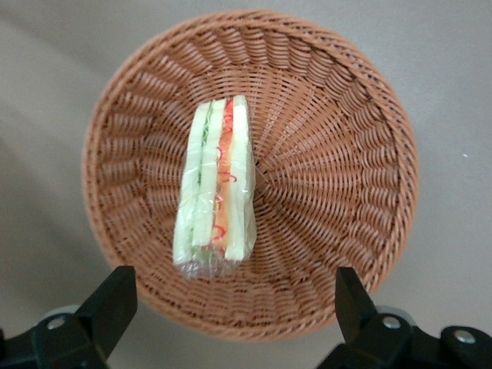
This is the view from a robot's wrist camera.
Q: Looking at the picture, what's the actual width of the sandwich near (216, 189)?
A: 5.7 cm
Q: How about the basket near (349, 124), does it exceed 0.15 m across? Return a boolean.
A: true
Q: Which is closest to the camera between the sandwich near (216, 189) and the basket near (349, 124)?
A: the sandwich
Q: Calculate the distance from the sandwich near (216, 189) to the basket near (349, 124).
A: 14.4 cm
